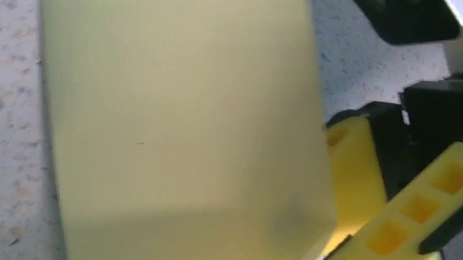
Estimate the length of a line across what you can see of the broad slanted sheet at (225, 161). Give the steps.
Physical span ≈ 9.4 cm
Edge pixels: (57, 176), (326, 153)
Span in the image = sqrt((326 - 57)^2 + (176 - 153)^2) = 270 px
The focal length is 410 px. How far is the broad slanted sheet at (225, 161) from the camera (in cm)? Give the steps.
Depth = focal length * physical span / span in the image = 410 * 9.4 / 270 = 14.3 cm
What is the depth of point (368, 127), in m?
0.157
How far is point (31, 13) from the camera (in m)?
0.141
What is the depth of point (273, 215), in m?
0.144
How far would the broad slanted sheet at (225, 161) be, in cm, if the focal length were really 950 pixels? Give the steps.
Depth = focal length * physical span / span in the image = 950 * 9.4 / 270 = 33.1 cm
